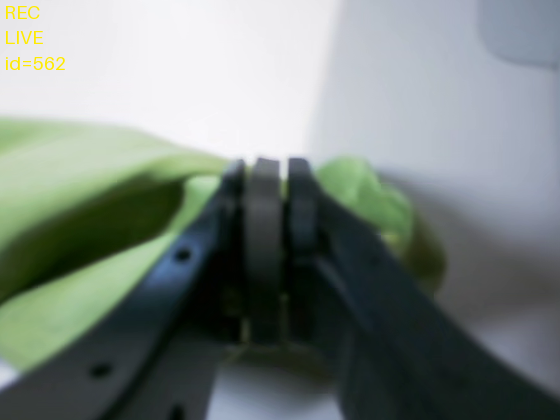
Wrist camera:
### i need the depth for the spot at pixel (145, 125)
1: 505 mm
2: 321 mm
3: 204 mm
2

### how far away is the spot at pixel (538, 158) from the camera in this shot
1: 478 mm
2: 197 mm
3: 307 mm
3

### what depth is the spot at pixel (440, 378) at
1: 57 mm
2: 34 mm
1

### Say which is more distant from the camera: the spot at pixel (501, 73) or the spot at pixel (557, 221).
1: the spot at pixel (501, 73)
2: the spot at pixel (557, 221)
1

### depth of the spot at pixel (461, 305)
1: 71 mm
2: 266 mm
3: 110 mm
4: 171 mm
2

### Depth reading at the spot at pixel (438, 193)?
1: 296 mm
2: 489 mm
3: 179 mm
1

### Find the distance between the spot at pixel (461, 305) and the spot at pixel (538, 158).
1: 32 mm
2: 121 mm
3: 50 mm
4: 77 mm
2

